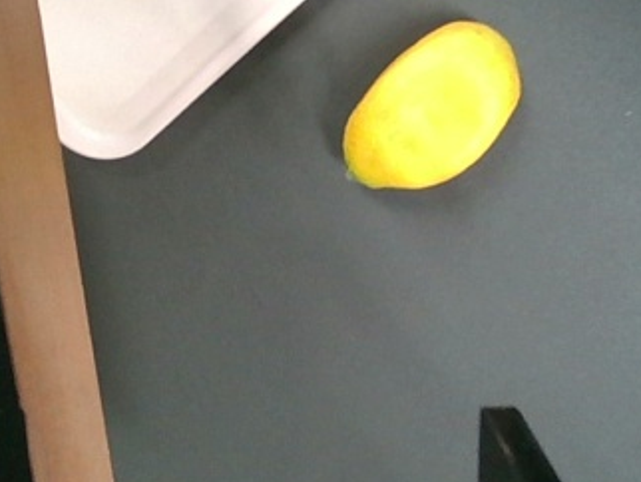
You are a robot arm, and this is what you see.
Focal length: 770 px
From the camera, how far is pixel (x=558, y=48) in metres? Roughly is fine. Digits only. 0.33
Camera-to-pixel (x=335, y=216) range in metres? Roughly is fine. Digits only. 0.37
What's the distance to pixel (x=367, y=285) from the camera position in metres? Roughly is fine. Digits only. 0.38
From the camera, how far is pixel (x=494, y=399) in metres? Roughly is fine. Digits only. 0.39
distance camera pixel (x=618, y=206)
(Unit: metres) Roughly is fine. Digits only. 0.35
